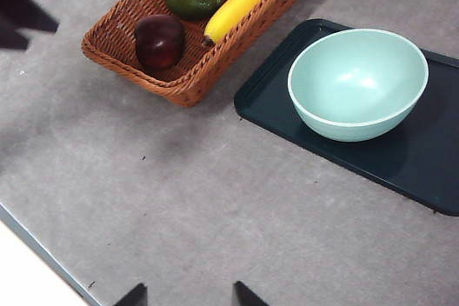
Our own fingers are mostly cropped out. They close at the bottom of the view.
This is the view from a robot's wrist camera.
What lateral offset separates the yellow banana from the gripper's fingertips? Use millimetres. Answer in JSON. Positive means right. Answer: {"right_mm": 48}
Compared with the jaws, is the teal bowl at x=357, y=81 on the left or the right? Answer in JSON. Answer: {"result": "right"}
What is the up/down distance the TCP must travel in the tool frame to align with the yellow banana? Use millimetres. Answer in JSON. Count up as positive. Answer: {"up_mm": 118}
